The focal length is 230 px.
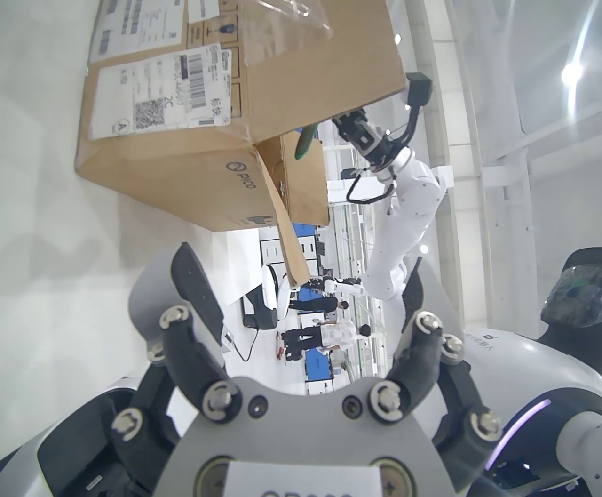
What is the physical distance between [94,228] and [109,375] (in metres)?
0.139

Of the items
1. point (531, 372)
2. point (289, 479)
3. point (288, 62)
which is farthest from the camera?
point (531, 372)

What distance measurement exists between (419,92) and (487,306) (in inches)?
235.47

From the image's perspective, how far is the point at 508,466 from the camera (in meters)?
0.306

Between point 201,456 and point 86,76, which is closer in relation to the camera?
point 201,456

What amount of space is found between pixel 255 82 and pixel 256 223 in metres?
0.269

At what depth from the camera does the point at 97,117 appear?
0.185 m

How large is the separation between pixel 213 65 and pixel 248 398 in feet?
0.806

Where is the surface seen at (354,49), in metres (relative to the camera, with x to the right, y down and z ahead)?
(0.034, -0.146, 0.158)

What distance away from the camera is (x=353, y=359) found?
6.258 meters

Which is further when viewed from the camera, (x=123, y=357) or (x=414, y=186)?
(x=414, y=186)

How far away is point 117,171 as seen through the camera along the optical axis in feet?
0.626

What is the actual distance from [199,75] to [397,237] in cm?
43.4

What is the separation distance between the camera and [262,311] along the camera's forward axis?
234.0 cm

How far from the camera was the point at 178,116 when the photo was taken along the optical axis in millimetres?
182

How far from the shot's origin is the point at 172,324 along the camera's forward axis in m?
0.075

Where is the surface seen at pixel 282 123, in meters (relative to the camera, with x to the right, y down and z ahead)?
(-0.019, -0.098, 0.174)

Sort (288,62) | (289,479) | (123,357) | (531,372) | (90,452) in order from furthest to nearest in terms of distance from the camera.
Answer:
(90,452) → (531,372) → (123,357) → (288,62) → (289,479)

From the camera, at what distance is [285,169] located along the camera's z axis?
488 mm

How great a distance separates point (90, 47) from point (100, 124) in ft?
0.315

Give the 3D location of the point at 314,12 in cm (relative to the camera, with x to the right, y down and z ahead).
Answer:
(0.5, -19.5, 17.4)

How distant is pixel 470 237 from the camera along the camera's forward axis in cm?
477.9

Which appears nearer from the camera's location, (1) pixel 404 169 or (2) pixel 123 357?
(2) pixel 123 357
